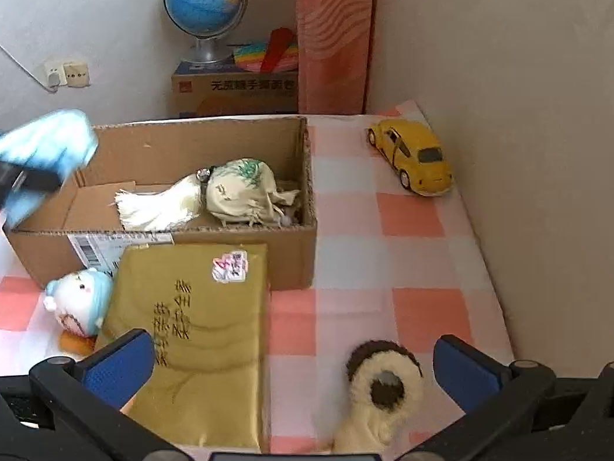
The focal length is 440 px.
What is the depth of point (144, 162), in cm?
38.4
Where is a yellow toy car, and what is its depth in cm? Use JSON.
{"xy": [412, 156], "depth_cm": 39.2}
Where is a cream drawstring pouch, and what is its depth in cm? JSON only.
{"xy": [246, 185], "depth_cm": 35.3}
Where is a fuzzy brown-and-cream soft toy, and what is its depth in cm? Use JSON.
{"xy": [382, 390], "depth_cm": 23.9}
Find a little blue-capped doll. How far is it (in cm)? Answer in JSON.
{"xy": [80, 302], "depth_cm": 25.9}
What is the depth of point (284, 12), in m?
1.142
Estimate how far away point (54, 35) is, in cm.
113.2
